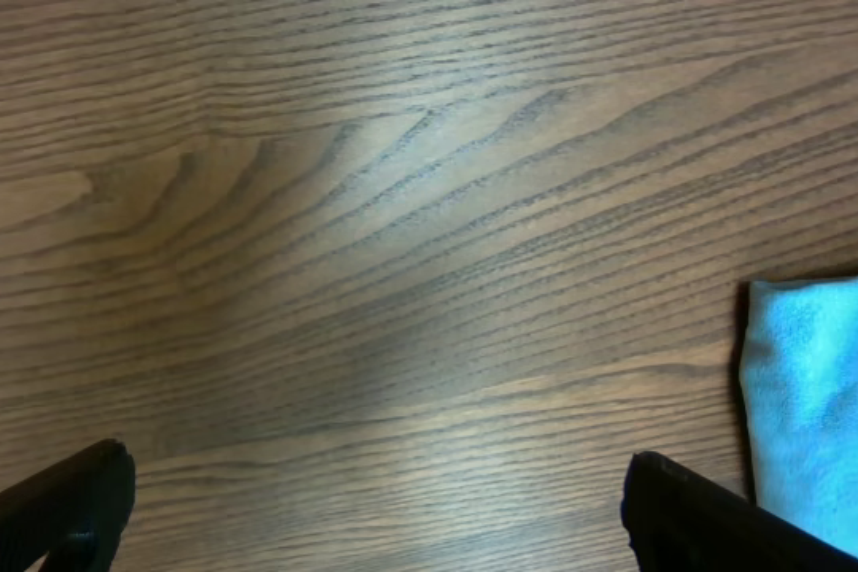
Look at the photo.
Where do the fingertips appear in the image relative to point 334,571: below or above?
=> above
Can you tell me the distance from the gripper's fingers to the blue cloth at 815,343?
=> 22.1 cm
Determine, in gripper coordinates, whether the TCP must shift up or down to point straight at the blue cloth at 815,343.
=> down
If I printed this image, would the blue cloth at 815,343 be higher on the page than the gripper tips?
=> yes
